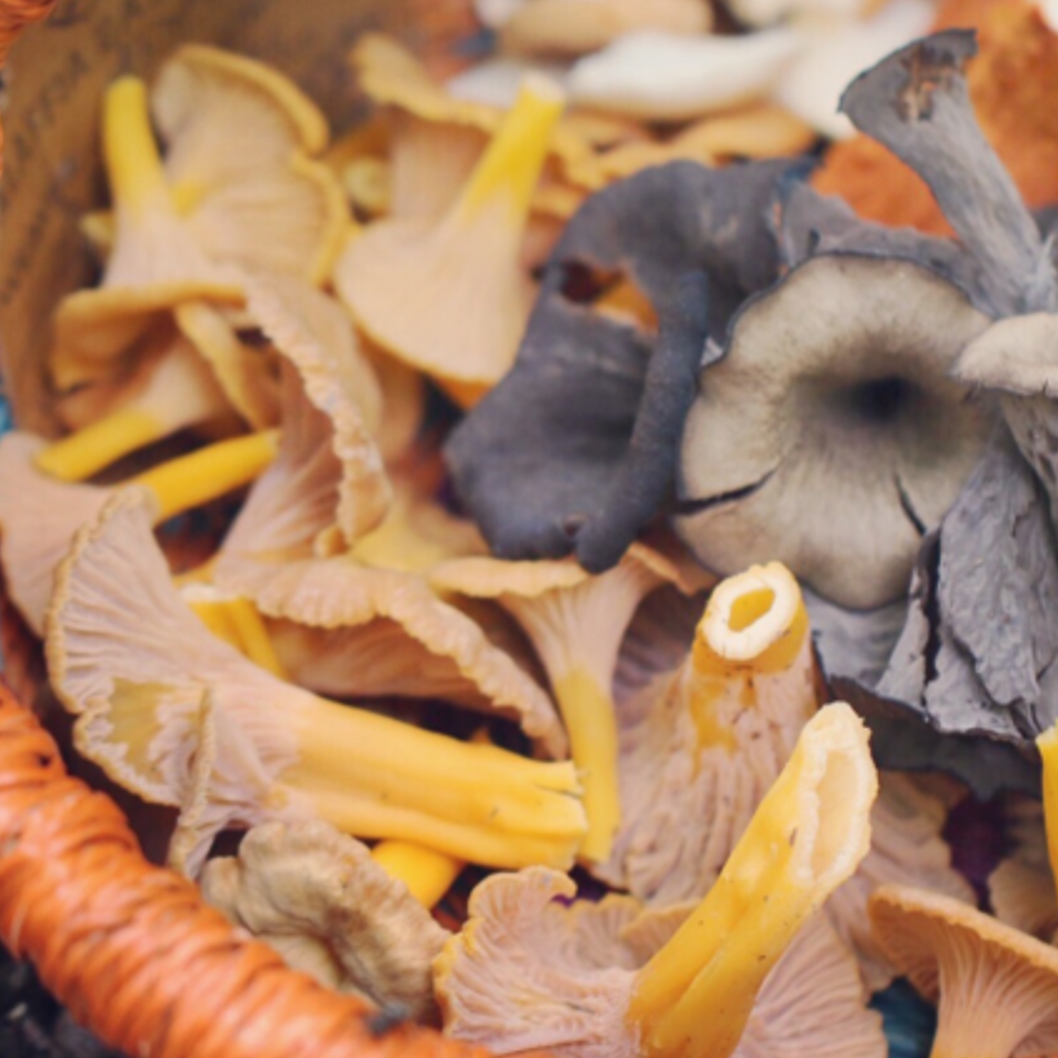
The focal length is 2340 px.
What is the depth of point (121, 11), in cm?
34.3
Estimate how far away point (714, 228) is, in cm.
31.3
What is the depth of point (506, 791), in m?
0.283
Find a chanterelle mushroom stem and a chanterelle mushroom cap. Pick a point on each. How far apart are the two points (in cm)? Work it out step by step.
Chanterelle mushroom stem: pixel (759, 901), depth ≈ 24.2 cm
Chanterelle mushroom cap: pixel (266, 729), depth ≈ 28.7 cm
Gap across the image ≈ 5.8 cm
Depth gap = 28.7 - 24.2 = 4.5 cm
Distance = sqrt(gap across the image^2 + depth gap^2) = sqrt(5.8^2 + 4.5^2) = 7.3 cm
